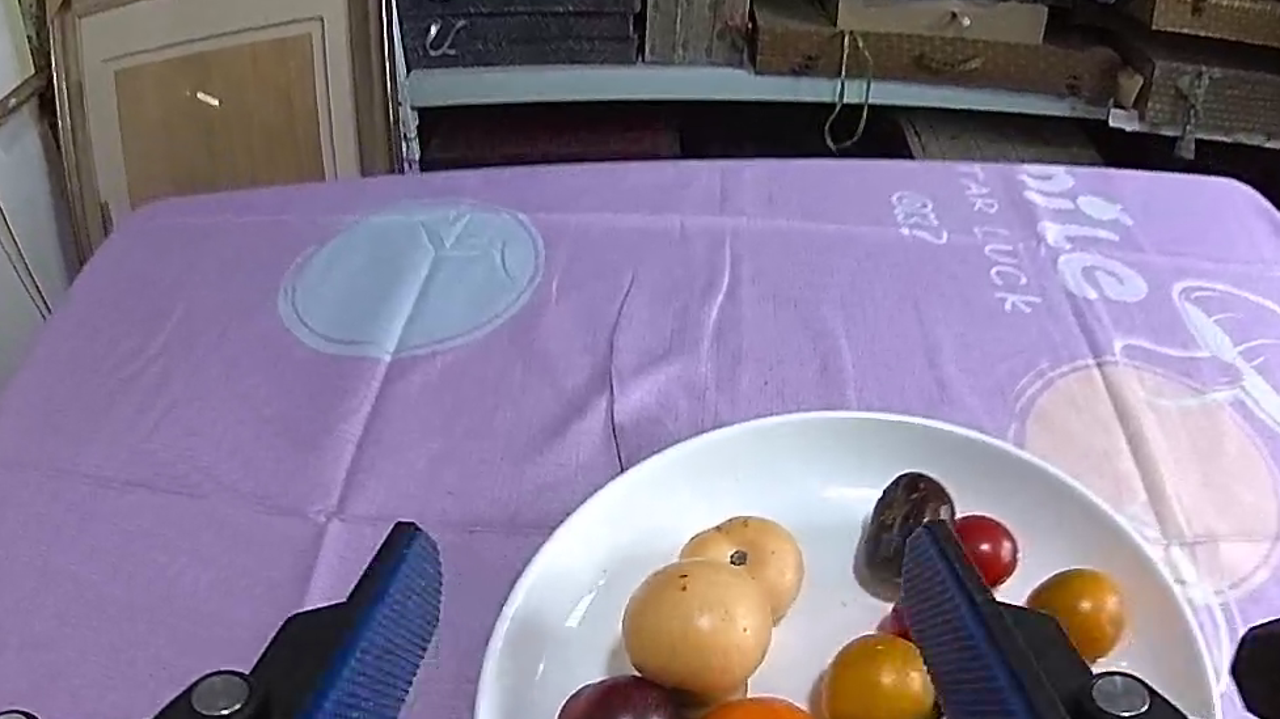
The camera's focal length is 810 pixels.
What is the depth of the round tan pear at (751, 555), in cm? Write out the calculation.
True size ~ 3.9 cm
Endpoints: (711, 527), (799, 589)
Size in the image = sqrt((799 - 711)**2 + (589 - 527)**2) = 108 px
Distance from the camera = focal length * true size / size in the image = 810 * 3.9 / 108 = 29.2 cm
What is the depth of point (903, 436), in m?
0.325
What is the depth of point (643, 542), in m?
0.300
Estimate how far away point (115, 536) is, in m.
0.315
